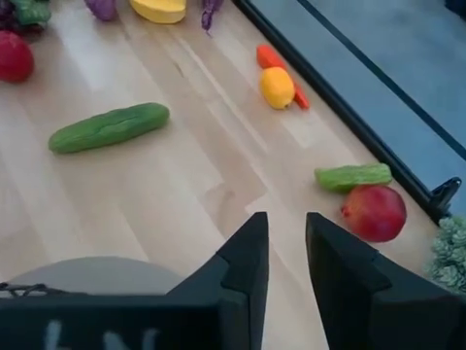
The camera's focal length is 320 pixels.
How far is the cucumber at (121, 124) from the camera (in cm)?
42.6
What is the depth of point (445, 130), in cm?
184.7
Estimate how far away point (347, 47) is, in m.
2.054
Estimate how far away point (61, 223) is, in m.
0.392
